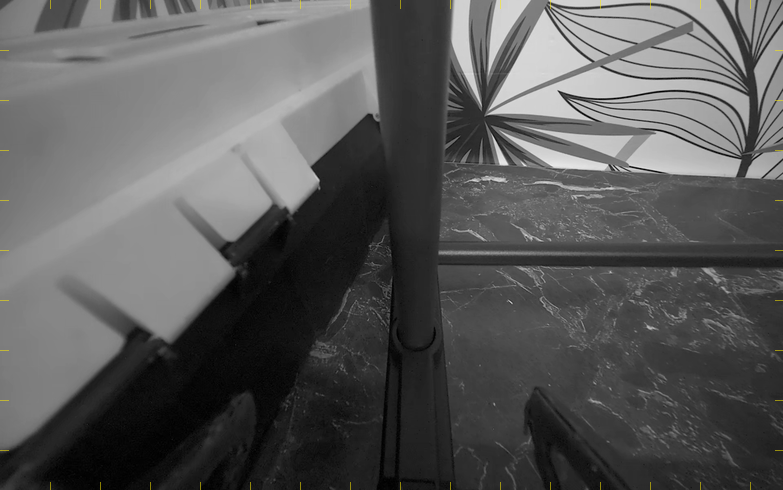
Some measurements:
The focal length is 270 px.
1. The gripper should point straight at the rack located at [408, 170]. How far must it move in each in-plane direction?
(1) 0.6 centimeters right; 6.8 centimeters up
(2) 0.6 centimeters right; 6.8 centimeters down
1
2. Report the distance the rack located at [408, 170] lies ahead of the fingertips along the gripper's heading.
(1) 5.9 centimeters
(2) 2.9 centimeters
2
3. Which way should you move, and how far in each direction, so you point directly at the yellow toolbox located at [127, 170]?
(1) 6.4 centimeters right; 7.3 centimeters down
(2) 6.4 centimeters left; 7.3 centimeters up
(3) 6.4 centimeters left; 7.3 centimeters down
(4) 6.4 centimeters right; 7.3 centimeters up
2
